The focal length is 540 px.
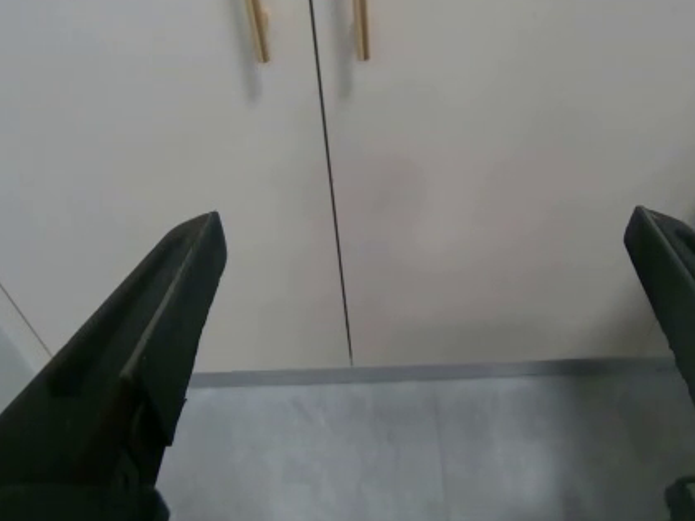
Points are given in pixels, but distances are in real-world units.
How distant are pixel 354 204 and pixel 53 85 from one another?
0.950 feet

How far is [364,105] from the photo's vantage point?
488 mm

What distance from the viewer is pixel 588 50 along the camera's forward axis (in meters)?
0.447

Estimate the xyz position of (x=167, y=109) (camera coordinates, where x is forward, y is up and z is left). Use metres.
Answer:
(0.493, 0.135, 0.160)

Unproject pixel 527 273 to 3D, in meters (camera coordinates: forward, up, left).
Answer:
(0.634, -0.016, -0.217)

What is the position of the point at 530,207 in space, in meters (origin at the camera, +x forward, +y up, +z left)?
(0.567, 0.057, -0.198)

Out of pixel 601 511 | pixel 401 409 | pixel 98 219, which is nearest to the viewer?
pixel 98 219

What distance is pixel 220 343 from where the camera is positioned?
2.375 ft

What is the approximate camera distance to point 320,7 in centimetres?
43.0

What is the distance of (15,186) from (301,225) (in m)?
0.281

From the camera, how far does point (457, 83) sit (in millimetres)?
471

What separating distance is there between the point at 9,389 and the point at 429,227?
56.9cm

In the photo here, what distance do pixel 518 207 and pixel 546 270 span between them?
10.9cm

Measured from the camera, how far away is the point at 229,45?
45.2 cm

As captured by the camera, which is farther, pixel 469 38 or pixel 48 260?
pixel 48 260

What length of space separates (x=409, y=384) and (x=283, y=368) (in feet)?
0.728

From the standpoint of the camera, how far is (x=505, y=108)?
0.487 m

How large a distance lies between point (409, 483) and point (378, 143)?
488 millimetres

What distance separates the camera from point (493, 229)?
588 mm

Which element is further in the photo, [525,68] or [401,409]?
[401,409]

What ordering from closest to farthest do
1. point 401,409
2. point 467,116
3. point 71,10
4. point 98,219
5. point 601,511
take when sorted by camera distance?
point 71,10 → point 467,116 → point 98,219 → point 601,511 → point 401,409

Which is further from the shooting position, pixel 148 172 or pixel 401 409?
pixel 401 409

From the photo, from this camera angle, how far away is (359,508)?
28.70 inches
